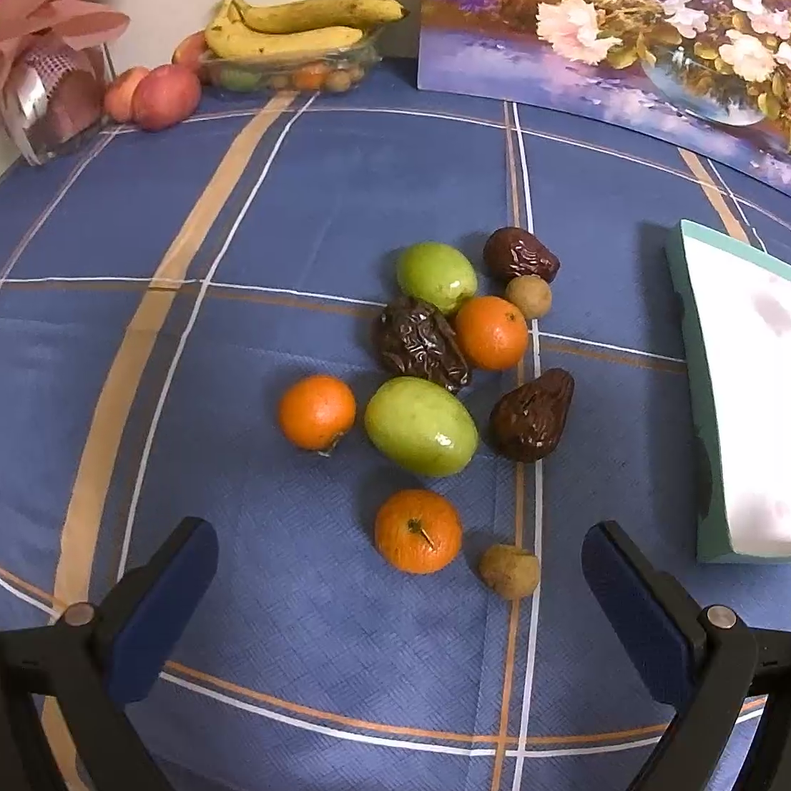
(1) How broad is the orange at column 418, row 523?
(A) 69 mm (B) 35 mm
Solution: B
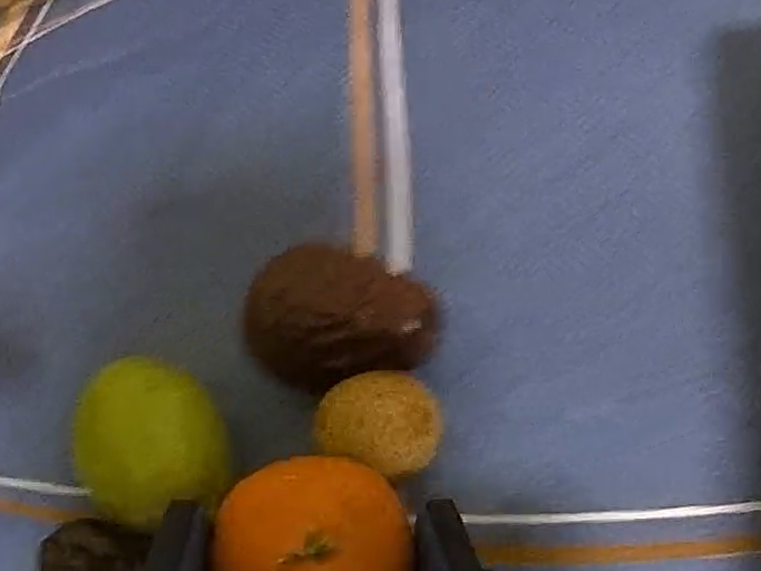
(2) How broad is the brown fruit at column 329, row 315?
(A) 20 mm (B) 43 mm (C) 10 mm (D) 91 mm
Solution: B
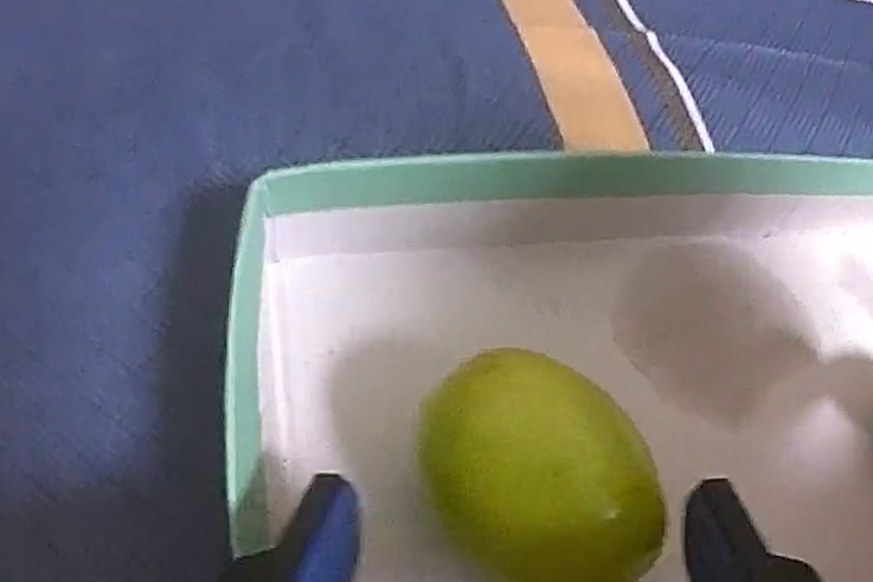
(3) How broad is the green apple at column 544, row 478?
(A) 80 mm (B) 50 mm
Solution: B
